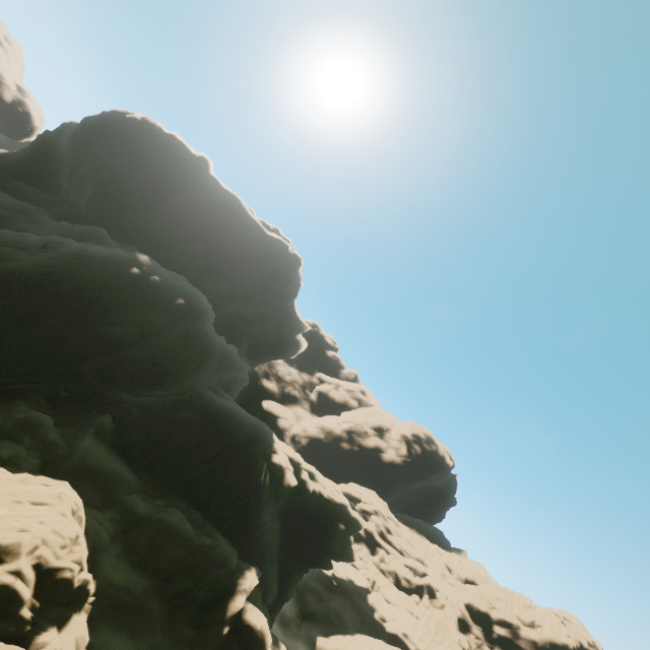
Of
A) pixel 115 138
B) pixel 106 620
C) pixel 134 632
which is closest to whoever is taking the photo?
pixel 106 620

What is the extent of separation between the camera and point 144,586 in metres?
18.3

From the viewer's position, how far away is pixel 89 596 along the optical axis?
590 inches

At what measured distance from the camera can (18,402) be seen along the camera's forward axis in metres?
22.9

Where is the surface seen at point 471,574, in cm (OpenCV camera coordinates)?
(2683, 4558, 5941)

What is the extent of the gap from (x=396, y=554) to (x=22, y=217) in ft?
235

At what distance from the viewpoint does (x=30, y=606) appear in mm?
11953

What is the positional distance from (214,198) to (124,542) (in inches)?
1683

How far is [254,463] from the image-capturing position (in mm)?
31094

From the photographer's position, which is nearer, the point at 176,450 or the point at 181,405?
the point at 176,450

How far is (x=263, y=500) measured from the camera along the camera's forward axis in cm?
3089

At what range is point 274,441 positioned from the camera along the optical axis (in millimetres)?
35219

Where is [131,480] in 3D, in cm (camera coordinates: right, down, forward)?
(-1408, 1135, 2366)

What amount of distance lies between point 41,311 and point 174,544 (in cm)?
1863

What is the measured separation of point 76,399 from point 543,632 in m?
65.6

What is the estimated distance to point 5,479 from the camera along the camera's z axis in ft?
44.8

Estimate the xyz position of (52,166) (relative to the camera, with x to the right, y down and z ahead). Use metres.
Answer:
(-38.23, -22.28, 45.56)

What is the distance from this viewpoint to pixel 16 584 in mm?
11172

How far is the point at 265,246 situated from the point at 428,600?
5905 cm

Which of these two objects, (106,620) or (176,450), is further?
(176,450)

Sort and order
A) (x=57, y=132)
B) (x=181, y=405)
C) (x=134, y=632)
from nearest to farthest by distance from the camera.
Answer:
1. (x=134, y=632)
2. (x=181, y=405)
3. (x=57, y=132)

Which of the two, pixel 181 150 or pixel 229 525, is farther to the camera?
pixel 181 150

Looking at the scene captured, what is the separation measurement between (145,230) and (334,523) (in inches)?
1717
